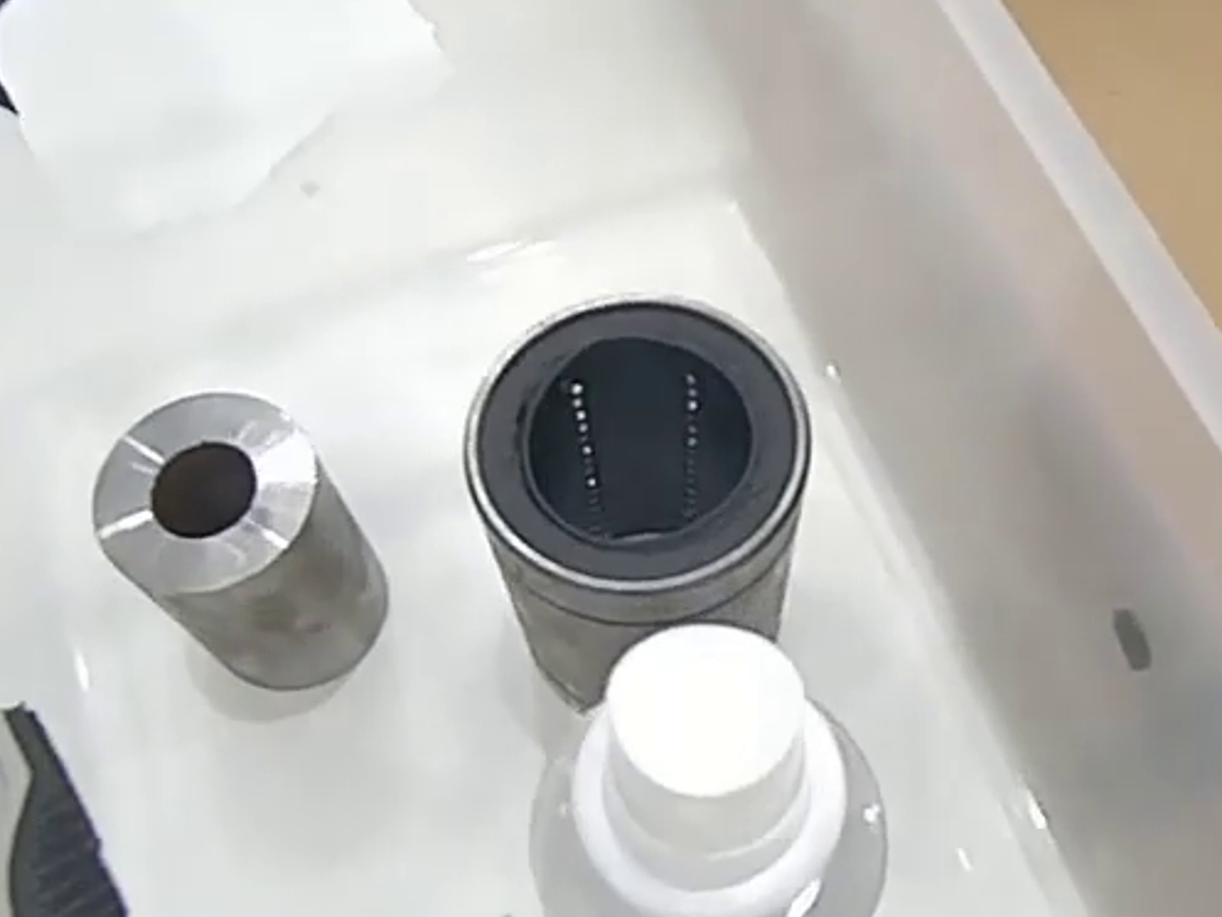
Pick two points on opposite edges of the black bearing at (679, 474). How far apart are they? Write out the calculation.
True size ~ 4.9 cm
Endpoints: (490, 541), (808, 429)
Size in the image = sqrt((808 - 490)**2 + (541 - 429)**2) = 337 px
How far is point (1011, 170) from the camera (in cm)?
16.4
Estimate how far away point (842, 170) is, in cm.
21.8
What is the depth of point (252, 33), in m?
0.199
